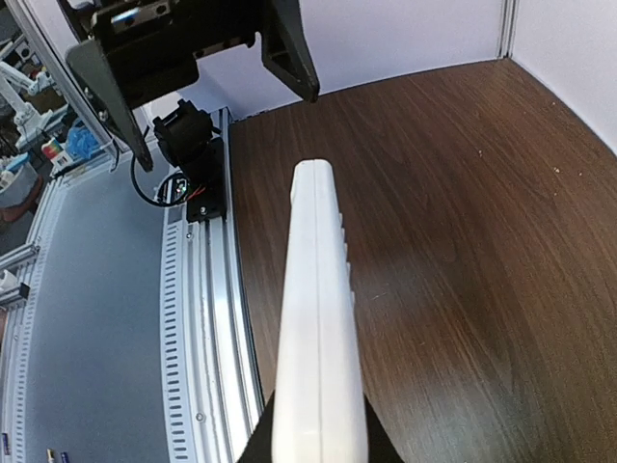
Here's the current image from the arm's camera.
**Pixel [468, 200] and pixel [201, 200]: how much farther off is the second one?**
86 mm

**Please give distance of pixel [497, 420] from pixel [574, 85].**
661 mm

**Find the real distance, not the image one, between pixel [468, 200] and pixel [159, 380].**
495 mm

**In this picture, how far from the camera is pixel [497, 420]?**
274 mm

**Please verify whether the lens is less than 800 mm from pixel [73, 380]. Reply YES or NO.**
YES

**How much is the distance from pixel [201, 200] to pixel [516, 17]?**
835 mm

